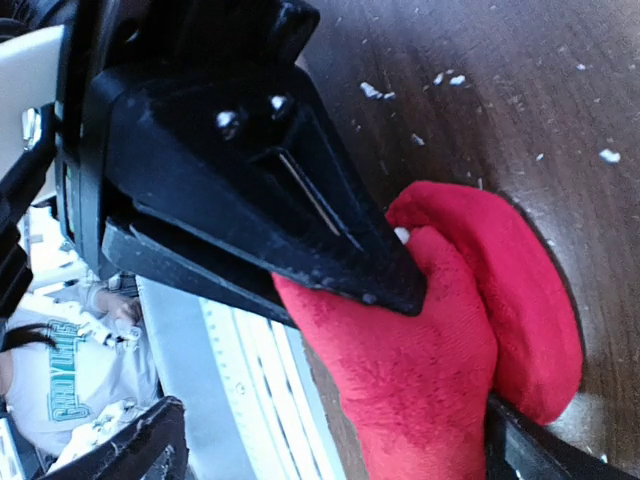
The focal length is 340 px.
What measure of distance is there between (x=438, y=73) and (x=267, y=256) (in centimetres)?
7.9

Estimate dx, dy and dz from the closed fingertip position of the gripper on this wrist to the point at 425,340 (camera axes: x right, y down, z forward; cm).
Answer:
(2.2, -3.0, -1.6)

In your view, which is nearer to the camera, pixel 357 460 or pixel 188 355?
pixel 357 460

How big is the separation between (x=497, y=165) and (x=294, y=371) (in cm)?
15.0

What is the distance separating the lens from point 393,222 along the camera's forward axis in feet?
0.347

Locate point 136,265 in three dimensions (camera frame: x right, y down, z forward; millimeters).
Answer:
(-51, 8, 83)

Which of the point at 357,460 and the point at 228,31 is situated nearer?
the point at 228,31

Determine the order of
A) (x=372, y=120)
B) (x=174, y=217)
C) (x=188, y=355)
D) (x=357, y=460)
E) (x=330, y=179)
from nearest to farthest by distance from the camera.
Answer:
(x=174, y=217), (x=330, y=179), (x=372, y=120), (x=357, y=460), (x=188, y=355)

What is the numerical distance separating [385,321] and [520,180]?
53mm

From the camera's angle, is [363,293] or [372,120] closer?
[363,293]

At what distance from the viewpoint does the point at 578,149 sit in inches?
2.63

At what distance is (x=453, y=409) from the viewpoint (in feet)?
0.234

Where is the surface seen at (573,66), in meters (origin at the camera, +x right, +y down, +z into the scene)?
(0.064, -0.044, 0.063)

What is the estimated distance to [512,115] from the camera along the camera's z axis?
3.14 inches

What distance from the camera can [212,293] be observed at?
0.277 feet

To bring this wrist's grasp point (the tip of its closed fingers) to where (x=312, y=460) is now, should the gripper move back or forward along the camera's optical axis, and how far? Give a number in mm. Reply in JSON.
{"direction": "forward", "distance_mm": 89}

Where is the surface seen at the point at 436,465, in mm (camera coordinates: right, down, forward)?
(28, 56, 68)

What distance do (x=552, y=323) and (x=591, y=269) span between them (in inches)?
0.68

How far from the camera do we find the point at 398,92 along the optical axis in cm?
10.9

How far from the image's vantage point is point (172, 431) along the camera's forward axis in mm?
84

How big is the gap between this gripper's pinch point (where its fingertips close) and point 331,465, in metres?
0.106

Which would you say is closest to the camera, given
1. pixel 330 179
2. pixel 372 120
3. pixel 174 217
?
pixel 174 217

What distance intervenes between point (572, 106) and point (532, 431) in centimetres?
8.2

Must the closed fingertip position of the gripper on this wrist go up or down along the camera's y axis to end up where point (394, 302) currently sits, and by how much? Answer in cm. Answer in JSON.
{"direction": "up", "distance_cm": 4.0}

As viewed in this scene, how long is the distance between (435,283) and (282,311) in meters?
0.040

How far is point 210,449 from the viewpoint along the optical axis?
0.371 meters

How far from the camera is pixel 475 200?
8.8cm
